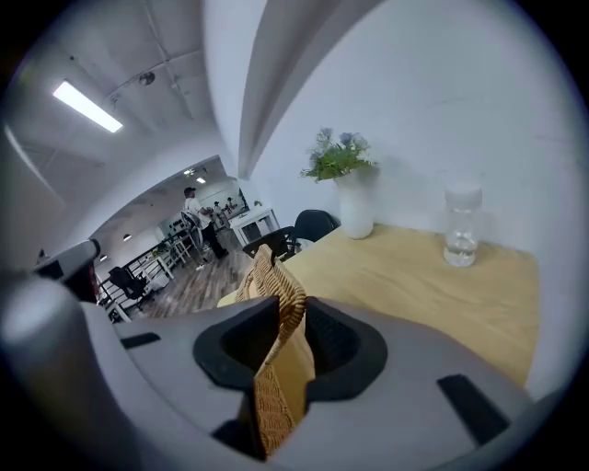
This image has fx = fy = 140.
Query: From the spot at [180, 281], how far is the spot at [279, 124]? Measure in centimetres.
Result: Measured point to point, the spot at [180, 281] and the spot at [279, 124] are 362.5 centimetres apart.
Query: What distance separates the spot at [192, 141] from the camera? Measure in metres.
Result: From where the picture was taken, the spot at [192, 141] is about 2.219 metres away.
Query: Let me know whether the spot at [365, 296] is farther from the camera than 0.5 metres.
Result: no
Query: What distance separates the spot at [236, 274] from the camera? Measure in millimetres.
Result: From where the picture was taken, the spot at [236, 274] is about 2076 millimetres away.
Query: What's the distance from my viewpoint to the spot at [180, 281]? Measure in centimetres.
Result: The depth of the spot at [180, 281] is 257.7 centimetres.
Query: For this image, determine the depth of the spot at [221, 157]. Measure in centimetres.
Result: Along the camera's viewing axis, the spot at [221, 157] is 252.0 centimetres out.
